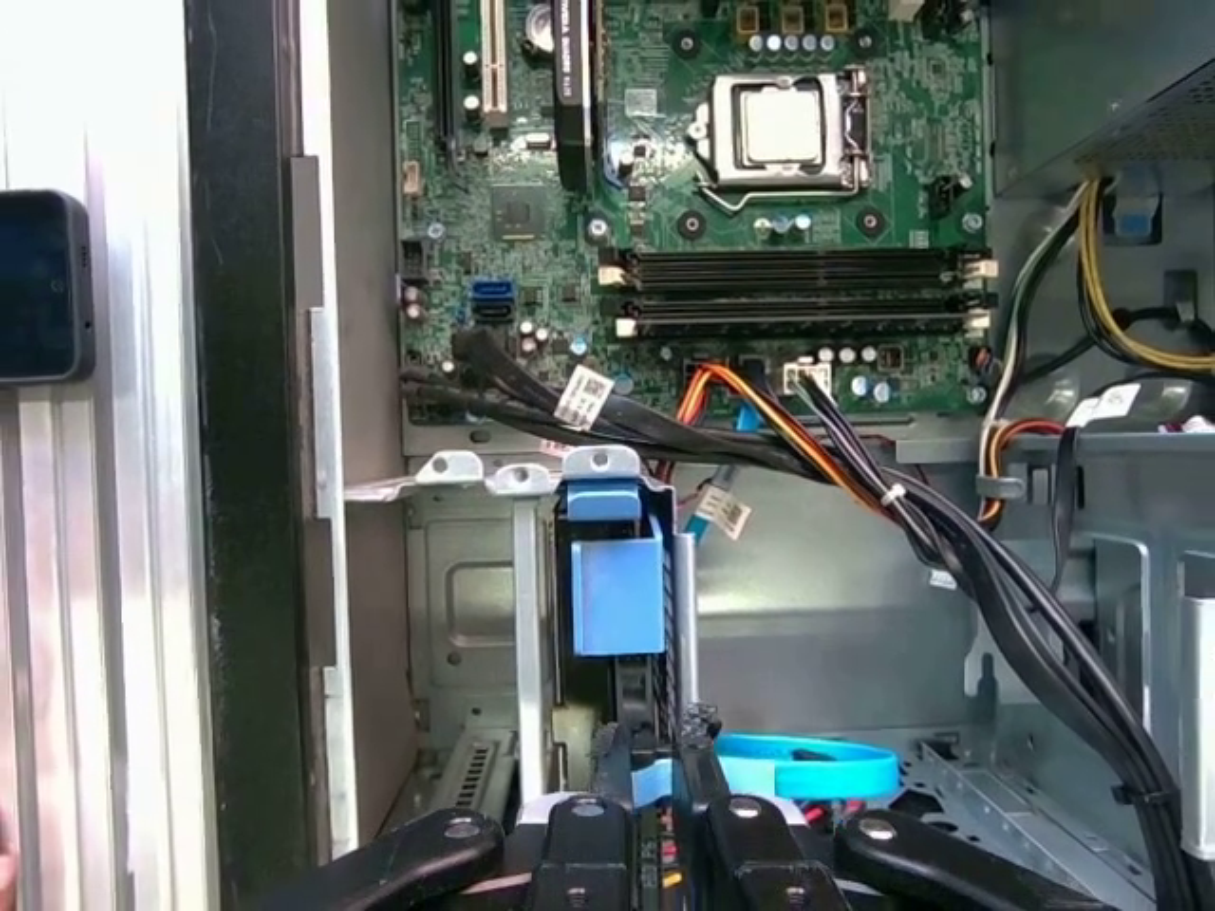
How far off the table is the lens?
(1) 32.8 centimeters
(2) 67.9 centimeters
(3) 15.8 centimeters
(1) 32.8 centimeters
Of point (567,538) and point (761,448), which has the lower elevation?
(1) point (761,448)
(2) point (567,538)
(1) point (761,448)
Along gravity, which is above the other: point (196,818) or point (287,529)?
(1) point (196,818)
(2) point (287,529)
(2) point (287,529)
